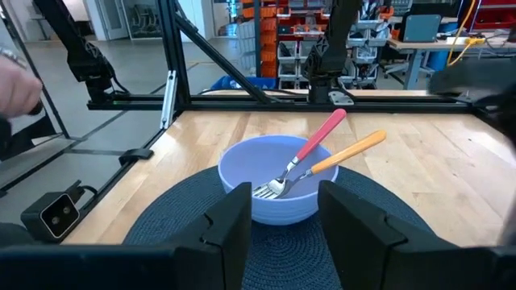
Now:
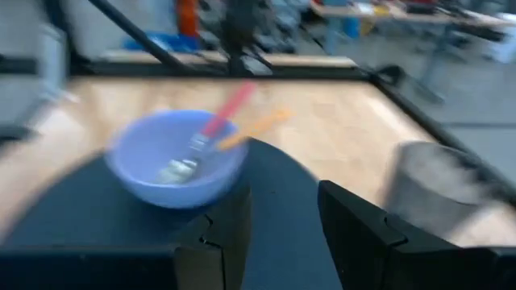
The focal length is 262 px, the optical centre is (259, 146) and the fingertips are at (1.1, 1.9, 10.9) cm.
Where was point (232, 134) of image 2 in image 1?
[324, 158]
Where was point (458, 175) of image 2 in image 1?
out of view
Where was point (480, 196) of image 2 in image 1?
out of view
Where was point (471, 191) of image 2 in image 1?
out of view
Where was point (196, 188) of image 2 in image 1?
[285, 205]
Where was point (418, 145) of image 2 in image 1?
out of view
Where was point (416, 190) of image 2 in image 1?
out of view
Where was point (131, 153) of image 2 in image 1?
[233, 170]
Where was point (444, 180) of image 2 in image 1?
out of view
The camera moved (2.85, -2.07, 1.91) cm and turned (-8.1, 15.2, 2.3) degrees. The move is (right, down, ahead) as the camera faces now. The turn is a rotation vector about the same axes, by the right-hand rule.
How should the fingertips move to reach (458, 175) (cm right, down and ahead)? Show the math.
Match in image 1: out of view, so can't triangulate
Depth by eye ≈ 26.7 cm
Right of the camera ≈ 20.5 cm
Down from the camera ≈ 2.9 cm
From the fingertips = (right, down, depth) − fingertips = (20.5, 2.9, 26.7) − (1.1, 1.9, 10.9) = (19.4, 1.0, 15.8) cm
Between the fingers? no
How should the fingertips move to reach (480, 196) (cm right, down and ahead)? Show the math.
Match in image 1: out of view, so can't triangulate
Depth by eye ≈ 24.7 cm
Right of the camera ≈ 21.1 cm
Down from the camera ≈ 4.8 cm
From the fingertips = (right, down, depth) − fingertips = (21.1, 4.8, 24.7) − (1.1, 1.9, 10.9) = (20.0, 2.9, 13.8) cm
Between the fingers? no
